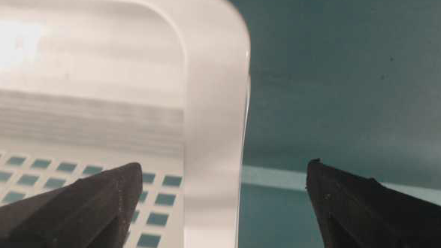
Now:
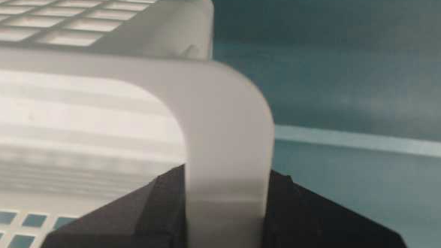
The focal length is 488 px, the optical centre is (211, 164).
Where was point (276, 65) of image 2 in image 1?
[308, 95]
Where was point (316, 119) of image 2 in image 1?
[368, 169]
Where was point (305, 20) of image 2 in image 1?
[351, 32]
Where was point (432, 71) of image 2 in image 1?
out of view
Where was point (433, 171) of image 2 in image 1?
out of view
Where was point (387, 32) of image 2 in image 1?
out of view
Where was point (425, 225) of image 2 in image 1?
out of view
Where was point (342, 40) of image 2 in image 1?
[408, 60]
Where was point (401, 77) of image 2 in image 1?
out of view
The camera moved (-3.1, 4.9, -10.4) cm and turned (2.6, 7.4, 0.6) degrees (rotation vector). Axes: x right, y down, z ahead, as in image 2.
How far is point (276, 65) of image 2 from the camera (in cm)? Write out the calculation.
Same point in image 1: (308, 95)
Lens distortion: small
Without the rotation = (308, 95) rotated by (-2.6, -7.4, -0.6) degrees = (243, 118)
Parallax in y = 118 − 65 = 53 px
Pixels from centre = 118 − 164 = -46 px
Depth = (focal length × move down − pixels from centre × move ahead) / parallax = (488 × 4.9 − (-46) × (-10.4)) / 53 = (2391.2 − 478.4) / 53 = 1912.8 / 53 = 36.1 cm
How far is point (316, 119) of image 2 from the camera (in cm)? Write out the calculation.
Same point in image 1: (368, 169)
Lens distortion: small
Without the rotation = (368, 169) rotated by (-2.6, -7.4, -0.6) degrees = (301, 189)
Parallax in y = 189 − 119 = 70 px
Pixels from centre = 189 − 164 = 25 px
Depth = (focal length × move down − pixels from centre × move ahead) / parallax = (488 × 4.9 − 25 × (-10.4)) / 70 = (2391.2 − (-260)) / 70 = 2651.2 / 70 = 37.9 cm
